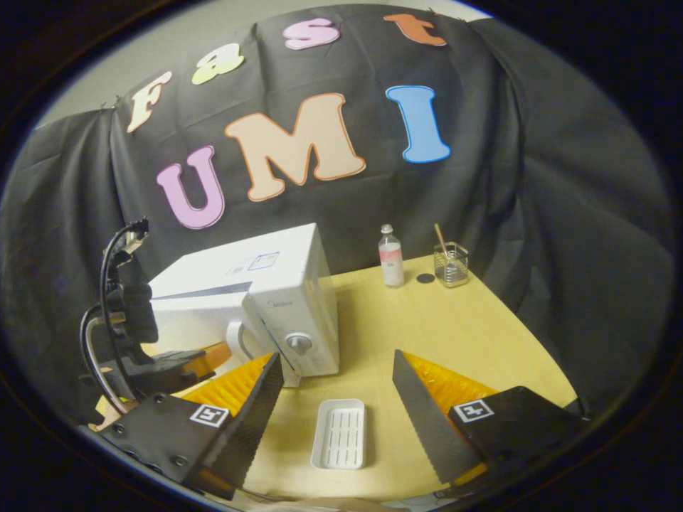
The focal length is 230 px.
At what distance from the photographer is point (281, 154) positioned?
591 millimetres

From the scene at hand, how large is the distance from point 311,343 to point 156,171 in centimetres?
88.7

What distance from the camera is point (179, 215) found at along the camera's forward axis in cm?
68.0

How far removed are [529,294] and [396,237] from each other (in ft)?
2.109

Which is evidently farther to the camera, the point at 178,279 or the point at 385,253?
the point at 385,253

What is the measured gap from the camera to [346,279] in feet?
2.406

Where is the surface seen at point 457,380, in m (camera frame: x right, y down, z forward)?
(0.062, 0.074, 0.091)

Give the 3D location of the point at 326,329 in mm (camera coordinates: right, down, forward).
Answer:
(-25, 137, 355)

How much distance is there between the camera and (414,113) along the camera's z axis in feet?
1.711

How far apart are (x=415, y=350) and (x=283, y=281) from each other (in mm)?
307

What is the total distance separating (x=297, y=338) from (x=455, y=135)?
29.21 inches

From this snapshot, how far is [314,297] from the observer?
31.8 cm

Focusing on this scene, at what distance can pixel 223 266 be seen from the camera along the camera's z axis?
0.393m

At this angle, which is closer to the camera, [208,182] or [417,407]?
[417,407]

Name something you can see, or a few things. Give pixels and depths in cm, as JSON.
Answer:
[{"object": "yellow wood-grain counter", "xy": [449, 320], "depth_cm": 45.5}, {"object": "black cloth wall", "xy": [520, 178], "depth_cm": 55.7}]

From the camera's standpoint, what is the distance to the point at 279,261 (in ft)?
1.166

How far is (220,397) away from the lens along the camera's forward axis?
3.00 inches

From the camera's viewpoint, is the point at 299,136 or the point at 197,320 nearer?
the point at 197,320
